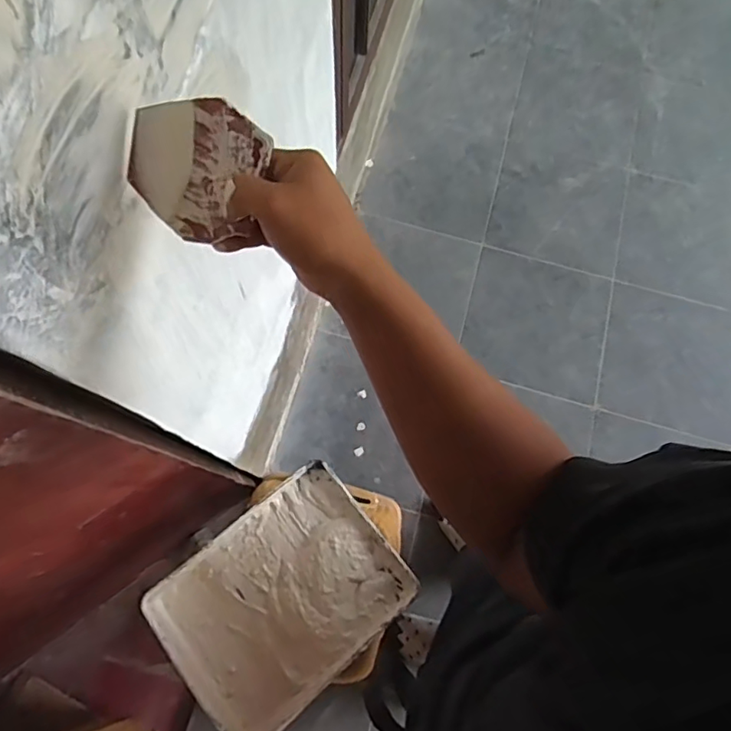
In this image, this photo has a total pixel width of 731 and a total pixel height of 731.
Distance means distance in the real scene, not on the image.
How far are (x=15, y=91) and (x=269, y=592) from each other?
0.81 m

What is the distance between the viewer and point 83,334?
41.5 centimetres

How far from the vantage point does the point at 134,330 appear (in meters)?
0.50

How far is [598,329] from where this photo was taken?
59.63 inches

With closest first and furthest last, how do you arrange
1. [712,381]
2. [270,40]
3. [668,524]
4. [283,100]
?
[668,524] < [270,40] < [283,100] < [712,381]

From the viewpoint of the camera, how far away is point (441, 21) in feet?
5.70

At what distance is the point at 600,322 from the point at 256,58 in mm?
1235

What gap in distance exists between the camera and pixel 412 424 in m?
0.41

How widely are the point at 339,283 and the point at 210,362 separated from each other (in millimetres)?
416

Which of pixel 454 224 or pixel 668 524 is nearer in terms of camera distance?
pixel 668 524

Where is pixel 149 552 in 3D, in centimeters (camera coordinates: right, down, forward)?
(-48.3, 41.5, 125.1)

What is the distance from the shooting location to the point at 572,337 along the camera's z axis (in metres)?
1.53

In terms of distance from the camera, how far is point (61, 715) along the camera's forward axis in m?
1.25

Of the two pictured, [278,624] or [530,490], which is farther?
[278,624]

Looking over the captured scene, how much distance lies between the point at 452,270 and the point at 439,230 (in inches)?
6.67

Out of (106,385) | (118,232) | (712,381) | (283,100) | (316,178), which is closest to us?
(316,178)

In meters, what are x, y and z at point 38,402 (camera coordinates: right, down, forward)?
(-0.248, 0.028, 0.417)

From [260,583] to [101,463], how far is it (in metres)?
0.43

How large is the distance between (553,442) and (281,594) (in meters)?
0.66

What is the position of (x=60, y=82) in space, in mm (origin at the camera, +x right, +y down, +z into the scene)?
(-177, -165, 307)

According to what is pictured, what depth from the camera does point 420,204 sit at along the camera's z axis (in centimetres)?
159.7

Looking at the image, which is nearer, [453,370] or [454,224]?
[453,370]

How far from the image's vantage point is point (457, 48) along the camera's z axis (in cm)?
173.1
